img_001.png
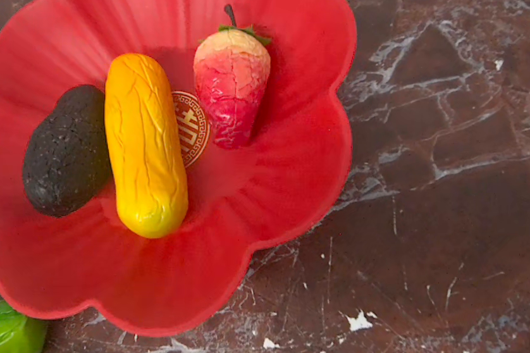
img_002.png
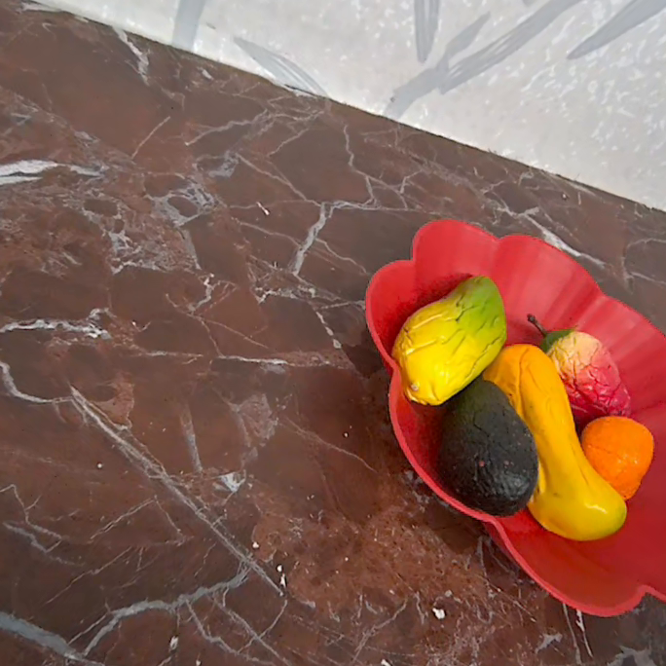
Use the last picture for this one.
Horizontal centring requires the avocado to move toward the left.
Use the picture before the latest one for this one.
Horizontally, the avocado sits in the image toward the left.
